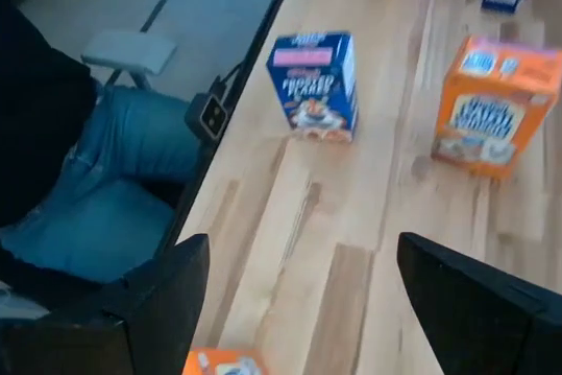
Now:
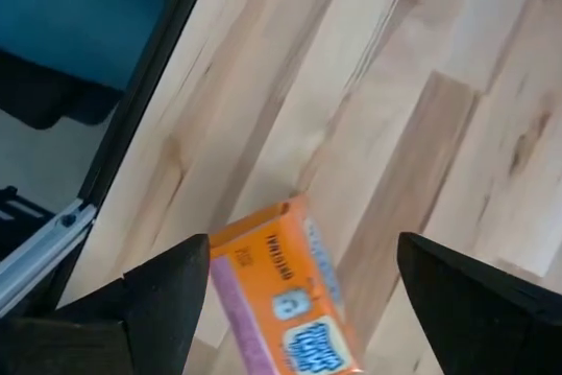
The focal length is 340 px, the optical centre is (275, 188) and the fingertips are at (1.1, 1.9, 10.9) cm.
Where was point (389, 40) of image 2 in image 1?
[304, 228]
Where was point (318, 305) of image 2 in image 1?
out of view
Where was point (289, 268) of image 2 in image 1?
out of view
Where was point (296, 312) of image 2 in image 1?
out of view
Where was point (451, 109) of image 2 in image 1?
[356, 267]
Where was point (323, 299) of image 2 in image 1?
out of view
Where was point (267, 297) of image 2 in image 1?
out of view
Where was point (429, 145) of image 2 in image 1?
[345, 298]
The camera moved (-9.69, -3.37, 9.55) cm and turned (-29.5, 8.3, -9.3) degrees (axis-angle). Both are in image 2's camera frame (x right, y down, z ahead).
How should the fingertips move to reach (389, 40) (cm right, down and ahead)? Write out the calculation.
Match in image 1: (304, 228)
Lens distortion: small
Corrected for the turn = (304, 228) rotated by (29.5, -8.3, 9.3) degrees = (262, 46)
Disparity in x = 262 − 389 = -127 px
Pixels from centre = 262 − 275 = -13 px
Depth = (focal length × move right − pixels from centre × move ahead) ÷ disparity = (340 × (-9.69) − (-13) × 9.55) ÷ (-127) = (-3294.6 − (-124.15)) ÷ (-127) = -3170.45 ÷ (-127) = 25.0 cm
Right of the camera = (x − centre x) × depth ÷ focal length = (389 − 275) × 25.0 ÷ 340 = 8.4 cm
Down from the camera = (y − centre y) × depth ÷ focal length = (40 − 188) × 25.0 ÷ 340 = -10.9 cm
From the fingertips = (right, down, depth) − fingertips = (8.4, -10.9, 25.0) − (1.1, 1.9, 10.9) = (7.3, -12.8, 14.1) cm
Between the fingers? no
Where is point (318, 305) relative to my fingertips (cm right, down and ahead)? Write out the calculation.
Match in image 1: out of view, so can't triangulate
Estimated depth ≈ 13.6 cm
Right of the camera = (x − centre x) × depth ÷ focal length = (318 − 275) × 13.6 ÷ 340 = 1.7 cm
Down from the camera = (y − centre y) × depth ÷ focal length = (305 − 188) × 13.6 ÷ 340 = 4.7 cm
From the fingertips = (right, down, depth) − fingertips = (1.7, 4.7, 13.6) − (1.1, 1.9, 10.9) = (0.6, 2.8, 2.7) cm
Between the fingers? no
